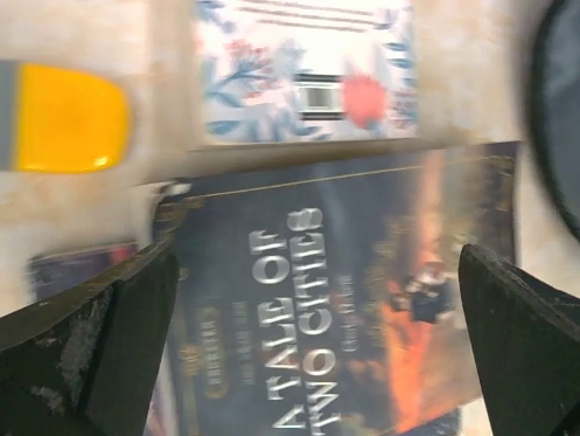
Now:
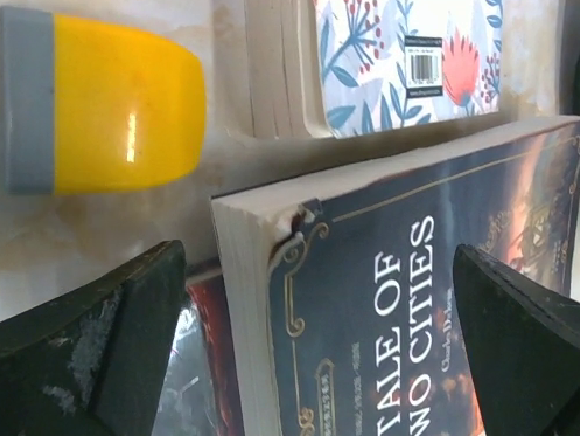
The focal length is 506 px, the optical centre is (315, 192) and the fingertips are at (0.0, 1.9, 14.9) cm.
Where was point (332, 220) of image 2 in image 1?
[202, 196]
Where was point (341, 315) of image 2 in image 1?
[221, 274]
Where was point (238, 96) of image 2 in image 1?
[170, 120]
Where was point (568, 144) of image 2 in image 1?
[483, 162]
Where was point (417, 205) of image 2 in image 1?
[294, 196]
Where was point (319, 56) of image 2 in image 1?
[198, 85]
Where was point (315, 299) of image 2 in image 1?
[194, 256]
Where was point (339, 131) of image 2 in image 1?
[221, 138]
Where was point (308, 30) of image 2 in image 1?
[197, 69]
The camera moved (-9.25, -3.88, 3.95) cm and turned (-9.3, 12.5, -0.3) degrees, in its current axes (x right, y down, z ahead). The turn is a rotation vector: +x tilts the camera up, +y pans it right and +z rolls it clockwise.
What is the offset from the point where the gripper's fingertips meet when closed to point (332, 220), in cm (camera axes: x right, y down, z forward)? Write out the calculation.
Match in image 1: (202, 196)
Lens distortion: small
Without the rotation = (202, 196) rotated by (9.3, -12.5, 0.3) degrees = (76, 109)
Shift in x = 76 − 332 = -256 px
Pixels from centre = 76 − 315 = -239 px
Depth = (focal length × move right − pixels from centre × move ahead) ÷ shift = (506 × (-9.25) − (-239) × 3.95) ÷ (-256) = (-4680.5 − (-944.05)) ÷ (-256) = -3736.45 ÷ (-256) = 14.6 cm
Right of the camera = (x − centre x) × depth ÷ focal length = (332 − 315) × 14.6 ÷ 506 = 0.5 cm
Down from the camera = (y − centre y) × depth ÷ focal length = (220 − 192) × 14.6 ÷ 506 = 0.8 cm
Offset = (right, down, depth) − fingertips = (0.5, 0.8, 14.6) − (0.0, 1.9, 14.9) = (0.5, -1.1, -0.3) cm
Between the fingers? maybe
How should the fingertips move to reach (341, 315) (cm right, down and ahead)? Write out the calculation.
Match in image 1: (221, 274)
Lens distortion: small
Without the rotation = (221, 274) rotated by (9.3, -12.5, 0.3) degrees = (102, 193)
Shift in x = 102 − 341 = -239 px
Pixels from centre = 102 − 315 = -213 px
Depth = (focal length × move right − pixels from centre × move ahead) ÷ shift = (506 × (-9.25) − (-213) × 3.95) ÷ (-239) = (-4680.5 − (-841.35)) ÷ (-239) = -3839.15 ÷ (-239) = 16.1 cm
Right of the camera = (x − centre x) × depth ÷ focal length = (341 − 315) × 16.1 ÷ 506 = 0.8 cm
Down from the camera = (y − centre y) × depth ÷ focal length = (315 − 192) × 16.1 ÷ 506 = 3.9 cm
Offset = (right, down, depth) − fingertips = (0.8, 3.9, 16.1) − (0.0, 1.9, 14.9) = (0.8, 2.0, 1.2) cm
Between the fingers? no
